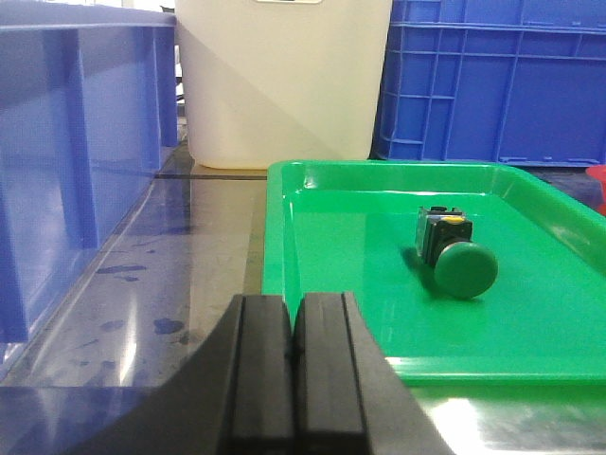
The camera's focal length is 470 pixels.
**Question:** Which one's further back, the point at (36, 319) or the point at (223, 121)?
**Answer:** the point at (223, 121)

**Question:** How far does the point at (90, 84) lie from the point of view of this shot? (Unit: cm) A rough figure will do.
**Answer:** 31 centimetres

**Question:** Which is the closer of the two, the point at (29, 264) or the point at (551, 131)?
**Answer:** the point at (29, 264)

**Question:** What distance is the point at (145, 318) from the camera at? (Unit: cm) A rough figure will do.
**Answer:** 27 centimetres

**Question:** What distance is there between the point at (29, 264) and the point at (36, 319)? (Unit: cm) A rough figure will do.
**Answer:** 3 centimetres

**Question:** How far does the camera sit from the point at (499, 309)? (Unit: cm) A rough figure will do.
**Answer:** 29 centimetres

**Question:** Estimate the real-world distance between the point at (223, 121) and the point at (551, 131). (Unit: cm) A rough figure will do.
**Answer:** 40 centimetres

